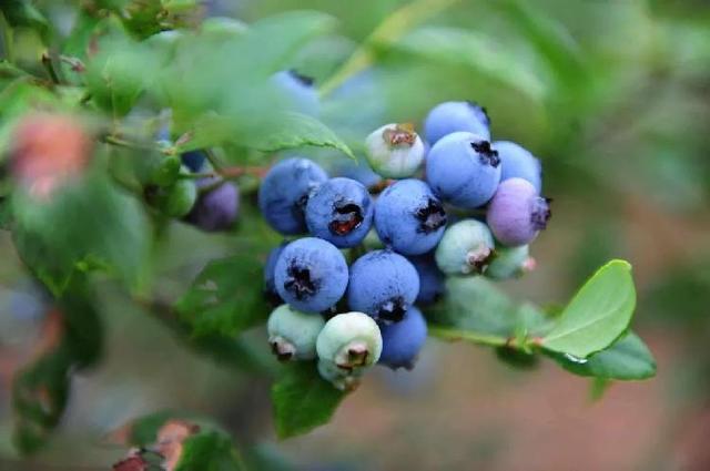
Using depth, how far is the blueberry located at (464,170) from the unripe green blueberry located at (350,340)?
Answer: 0.039 m
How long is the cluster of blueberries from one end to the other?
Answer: 0.058 m
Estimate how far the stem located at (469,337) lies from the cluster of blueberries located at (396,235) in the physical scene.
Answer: 0.039 m
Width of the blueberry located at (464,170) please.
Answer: 0.014 m
